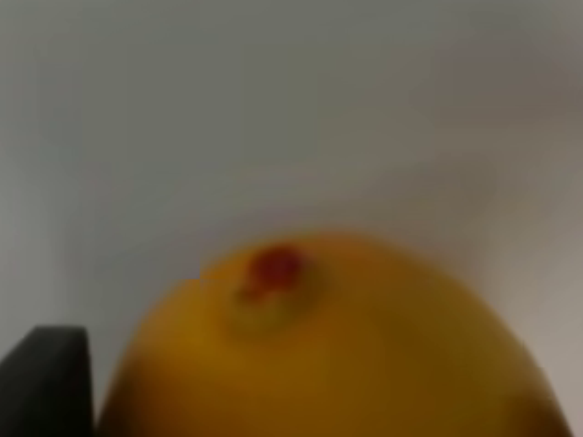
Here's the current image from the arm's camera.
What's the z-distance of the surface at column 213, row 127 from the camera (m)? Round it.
I'd estimate 0.16 m.
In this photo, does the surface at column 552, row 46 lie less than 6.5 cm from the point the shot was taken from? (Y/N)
N
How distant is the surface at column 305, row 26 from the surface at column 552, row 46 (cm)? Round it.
That's roughly 3 cm.
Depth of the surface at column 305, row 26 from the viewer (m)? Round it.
Roughly 0.15 m.
